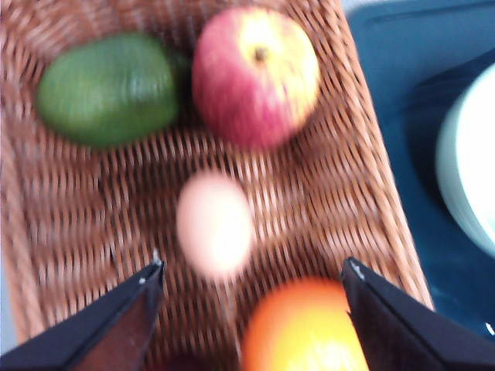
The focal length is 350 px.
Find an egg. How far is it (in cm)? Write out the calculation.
Pixel: (215, 229)
Edge pixels: (215, 171), (215, 279)
Span in the image = 279 − 171 = 108 px
Actual span ≈ 6.1 cm
Depth = focal length × actual span / span in the image = 350 × 6.1 / 108 = 19.8 cm
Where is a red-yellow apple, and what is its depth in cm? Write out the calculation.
Pixel: (257, 71)
Edge pixels: (192, 77), (319, 77)
Span in the image = 319 − 192 = 127 px
Actual span ≈ 6.6 cm
Depth = focal length × actual span / span in the image = 350 × 6.6 / 127 = 18.2 cm
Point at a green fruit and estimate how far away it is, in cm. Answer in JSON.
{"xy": [114, 89], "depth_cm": 17.9}
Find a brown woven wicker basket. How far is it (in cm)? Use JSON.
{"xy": [87, 214], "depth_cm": 20.4}
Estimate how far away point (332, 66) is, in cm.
20.7
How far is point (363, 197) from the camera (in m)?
0.20
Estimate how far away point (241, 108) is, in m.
0.17
